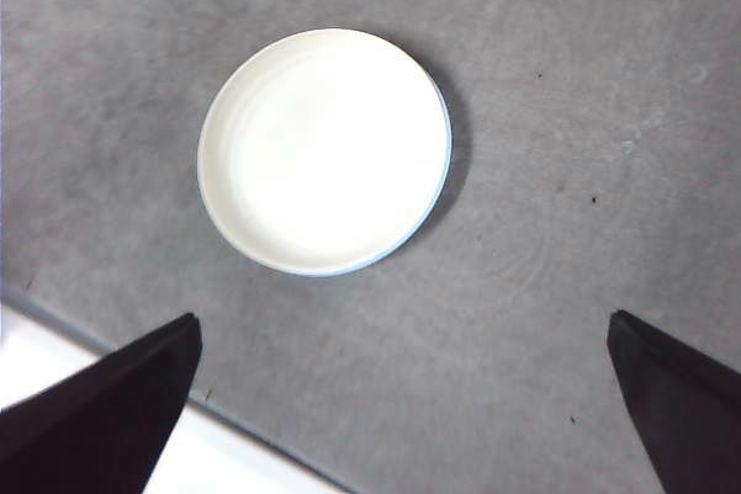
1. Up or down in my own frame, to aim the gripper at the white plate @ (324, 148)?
Down
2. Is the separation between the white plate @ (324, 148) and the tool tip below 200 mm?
No
